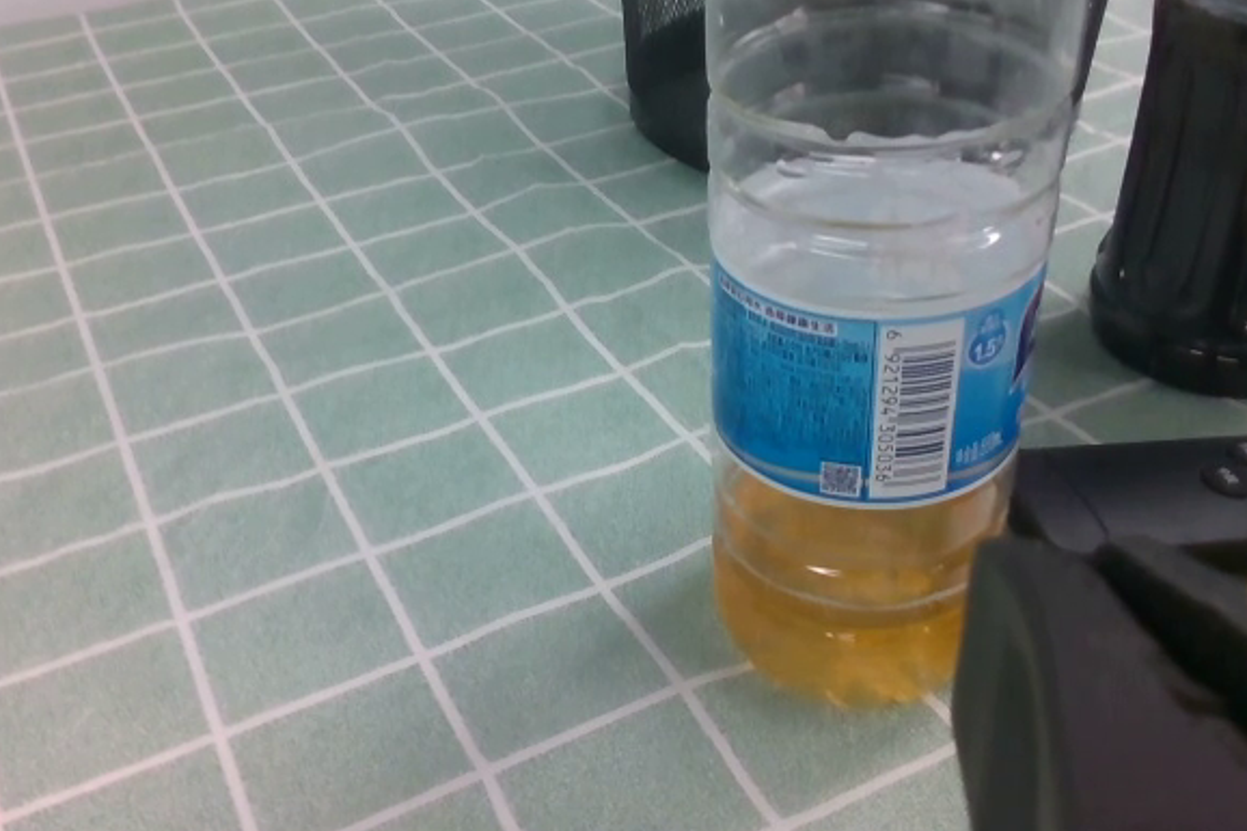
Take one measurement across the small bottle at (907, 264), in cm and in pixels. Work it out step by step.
Actual size ≈ 5.9 cm
Edge pixels: (715, 264), (1045, 264)
Size in the image = 1045 - 715 = 330 px
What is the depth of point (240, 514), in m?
0.355
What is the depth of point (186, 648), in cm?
31.6
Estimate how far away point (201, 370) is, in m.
0.414
